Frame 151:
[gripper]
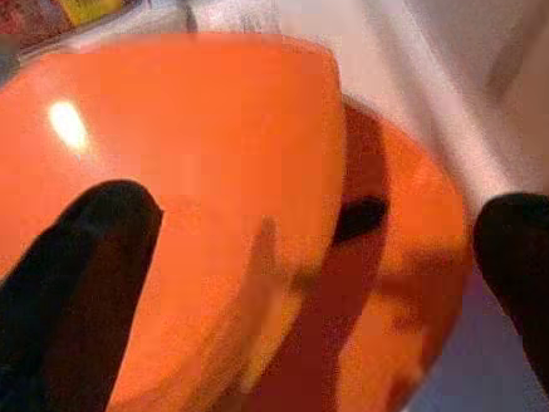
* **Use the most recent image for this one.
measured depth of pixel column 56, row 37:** 15 inches
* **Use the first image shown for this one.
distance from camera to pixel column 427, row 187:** 6 inches
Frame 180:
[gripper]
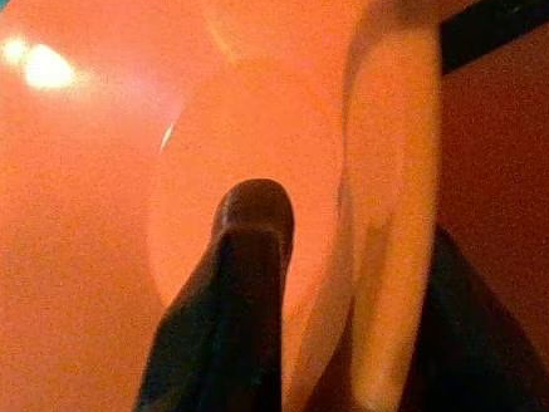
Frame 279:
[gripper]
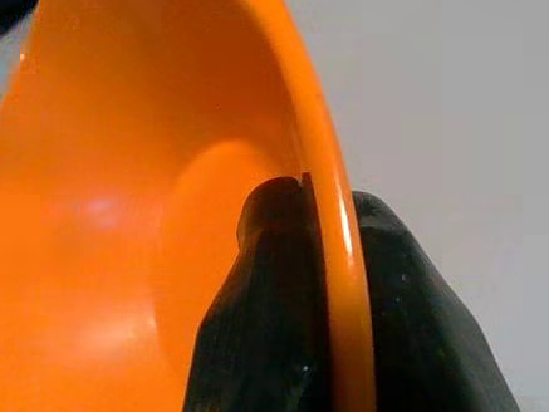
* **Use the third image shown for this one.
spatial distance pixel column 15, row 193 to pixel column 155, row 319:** 3 inches
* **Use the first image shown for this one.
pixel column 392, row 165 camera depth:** 7 inches
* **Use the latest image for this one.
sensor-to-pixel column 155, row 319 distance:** 7 inches
